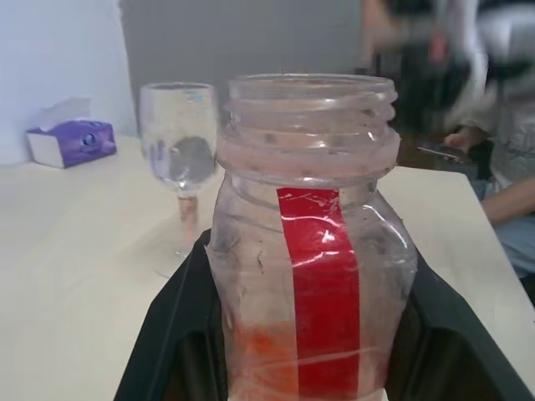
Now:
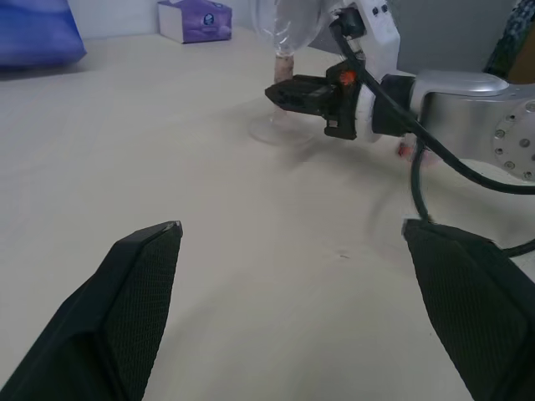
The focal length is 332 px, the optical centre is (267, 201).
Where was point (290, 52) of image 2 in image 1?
[193, 192]
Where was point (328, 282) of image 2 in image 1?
out of view
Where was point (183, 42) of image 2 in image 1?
[63, 166]
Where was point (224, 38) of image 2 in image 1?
[108, 153]
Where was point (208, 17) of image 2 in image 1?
[88, 137]
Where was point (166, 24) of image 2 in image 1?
[41, 151]
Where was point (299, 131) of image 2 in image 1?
hidden
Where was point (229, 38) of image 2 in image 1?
[114, 152]
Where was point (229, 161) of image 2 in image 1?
hidden
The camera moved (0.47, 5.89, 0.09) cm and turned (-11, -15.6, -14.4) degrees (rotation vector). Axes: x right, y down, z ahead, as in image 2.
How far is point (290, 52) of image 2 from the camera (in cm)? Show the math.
Match in image 1: (193, 192)
Lens distortion: small
Without the rotation = (193, 192) rotated by (11, 15.6, 14.4) degrees = (296, 121)
Shift in y = 121 − 52 = 69 px
Pixels from centre = 121 − 201 = -80 px
Depth = (focal length × move down − pixels from centre × move ahead) ÷ shift = (332 × 5.89 − (-80) × 0.09) ÷ 69 = (1955.48 − (-7.2)) ÷ 69 = 1962.68 ÷ 69 = 28.4 cm
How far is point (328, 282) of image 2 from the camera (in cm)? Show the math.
Match in image 1: out of view, so can't triangulate
Estimated depth ≈ 19.5 cm
